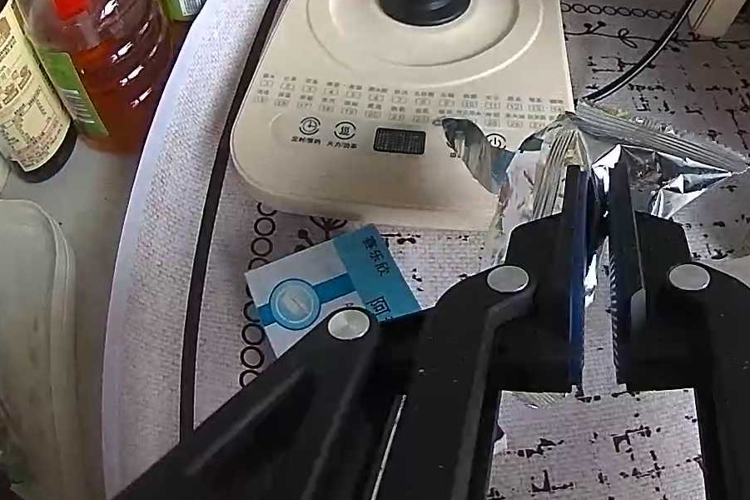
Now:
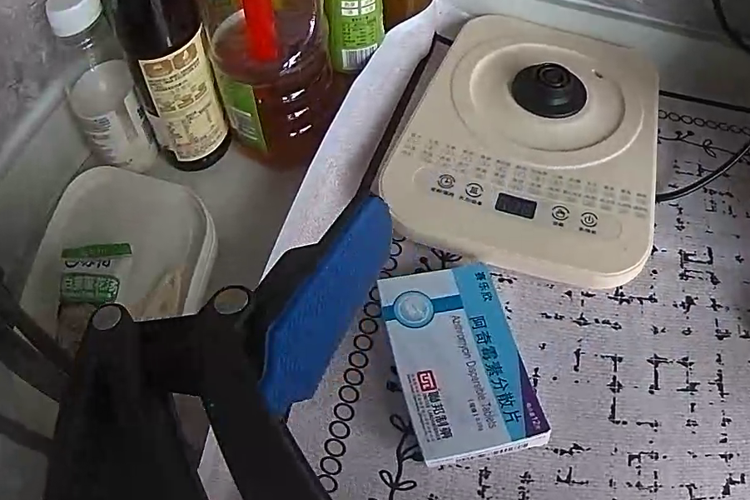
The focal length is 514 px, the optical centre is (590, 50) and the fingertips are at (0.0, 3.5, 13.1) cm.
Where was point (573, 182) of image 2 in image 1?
[468, 98]
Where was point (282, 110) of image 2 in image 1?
[110, 76]
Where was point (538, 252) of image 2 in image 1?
[438, 196]
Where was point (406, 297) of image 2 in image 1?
[283, 290]
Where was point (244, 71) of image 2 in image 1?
[57, 35]
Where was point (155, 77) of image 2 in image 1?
out of view
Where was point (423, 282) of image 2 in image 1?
[299, 265]
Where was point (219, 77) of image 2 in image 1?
[40, 55]
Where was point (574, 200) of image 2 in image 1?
[473, 121]
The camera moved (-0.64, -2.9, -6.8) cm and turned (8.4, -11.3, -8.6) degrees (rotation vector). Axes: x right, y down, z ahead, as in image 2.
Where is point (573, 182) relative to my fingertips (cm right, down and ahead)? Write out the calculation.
In image 1: (468, 98)
Lens distortion: too large to triangulate
Depth by eye: about 32.2 cm
Right of the camera = (x - centre x) * depth / focal length = (573 - 590) * 32.2 / 514 = -1.1 cm
Down from the camera = (y - centre y) * depth / focal length = (182 - 50) * 32.2 / 514 = 8.3 cm
From the fingertips = (right, down, depth) - fingertips = (-1.1, 8.3, 32.2) - (0.0, 3.5, 13.1) = (-1.1, 4.8, 19.1) cm
Between the fingers? no
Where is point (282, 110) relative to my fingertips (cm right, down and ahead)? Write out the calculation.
In image 1: (110, 76)
Lens distortion: too large to triangulate
Depth by eye: about 27.3 cm
Right of the camera: about -18.9 cm
Down from the camera: about 3.7 cm
From the fingertips = (right, down, depth) - fingertips = (-18.9, 3.7, 27.3) - (0.0, 3.5, 13.1) = (-18.9, 0.2, 14.2) cm
Between the fingers? no
